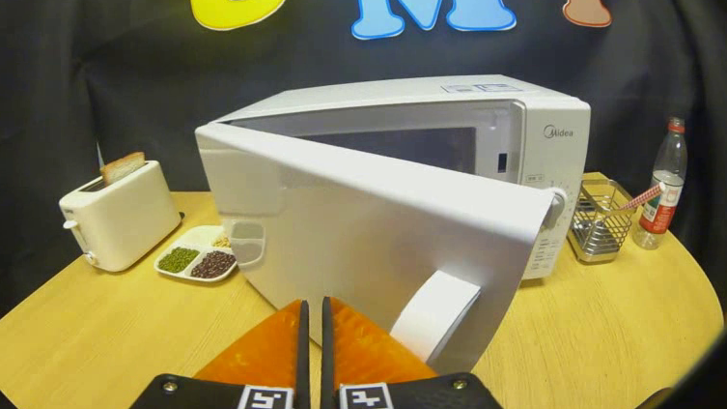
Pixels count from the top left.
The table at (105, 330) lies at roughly 29.1 centimeters from the camera.
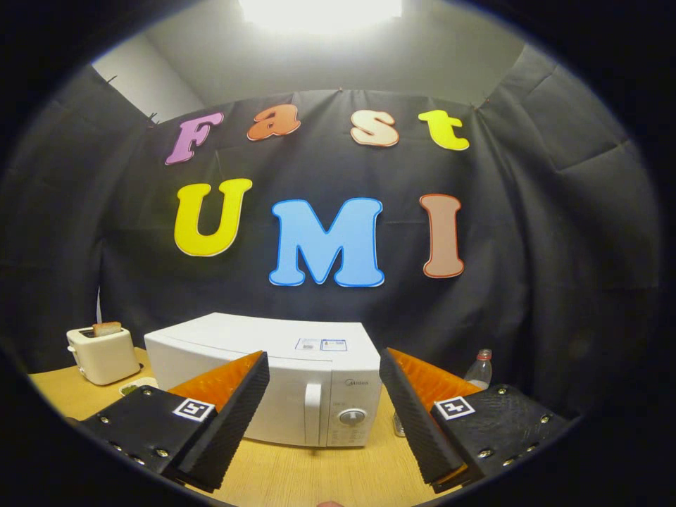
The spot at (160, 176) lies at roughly 69.4 centimeters from the camera.
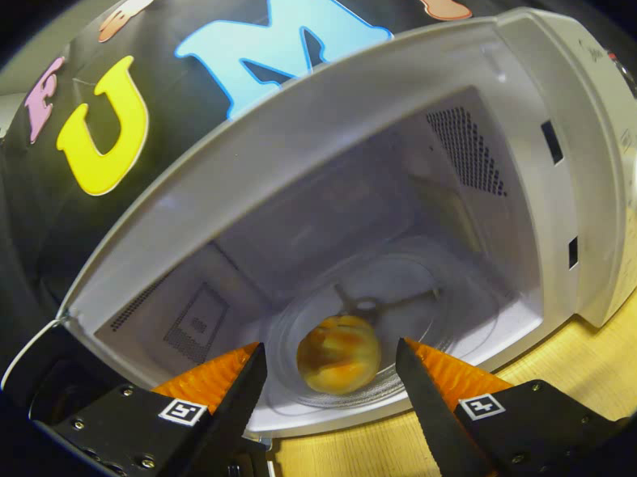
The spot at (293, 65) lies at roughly 36.2 centimeters from the camera.
